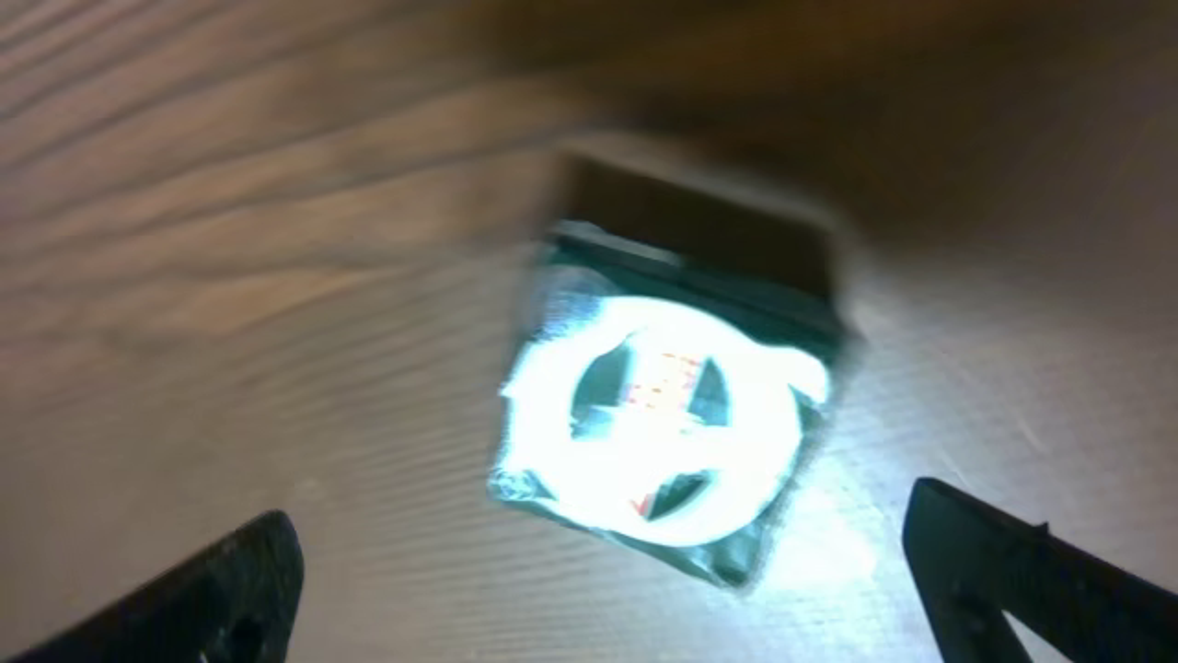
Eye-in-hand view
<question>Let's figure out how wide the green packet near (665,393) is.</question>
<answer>The green packet near (665,393): about 6 centimeters.</answer>
